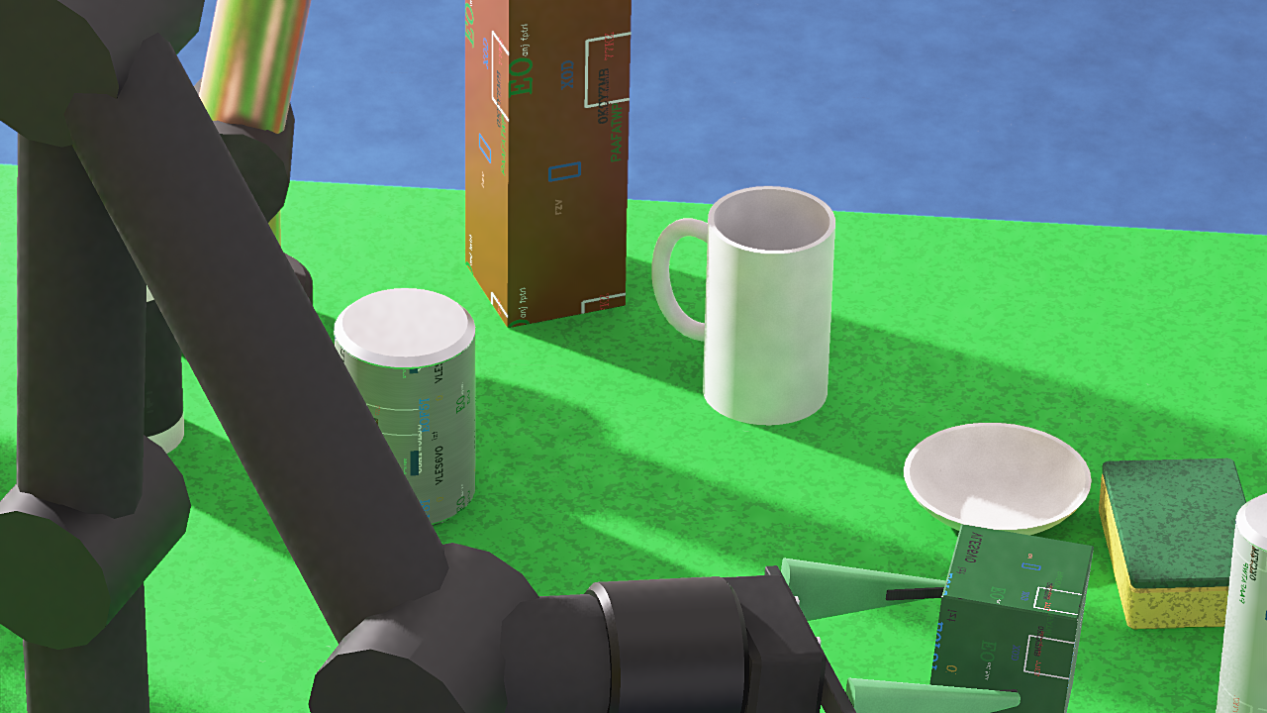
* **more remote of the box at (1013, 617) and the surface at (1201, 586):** surface at (1201, 586)
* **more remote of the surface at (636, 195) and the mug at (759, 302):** surface at (636, 195)
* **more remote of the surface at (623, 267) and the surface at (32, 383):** surface at (623, 267)
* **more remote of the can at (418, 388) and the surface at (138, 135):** can at (418, 388)
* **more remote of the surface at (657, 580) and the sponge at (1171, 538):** sponge at (1171, 538)
